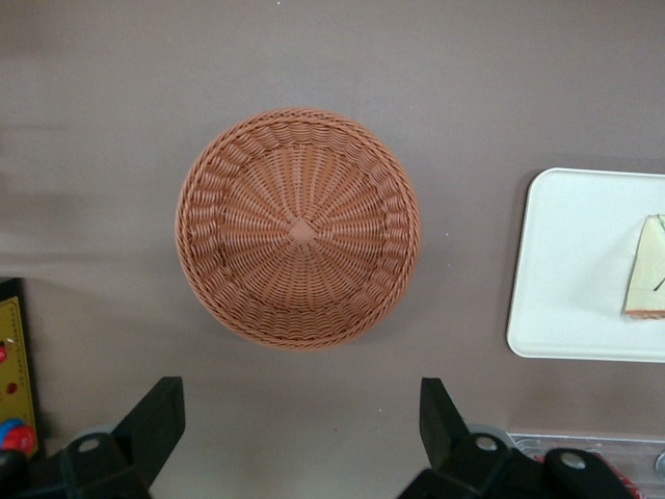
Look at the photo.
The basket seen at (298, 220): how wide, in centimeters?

Probably around 29.0 cm.

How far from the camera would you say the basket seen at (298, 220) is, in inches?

The camera is 20.5 in from the basket seen at (298, 220).

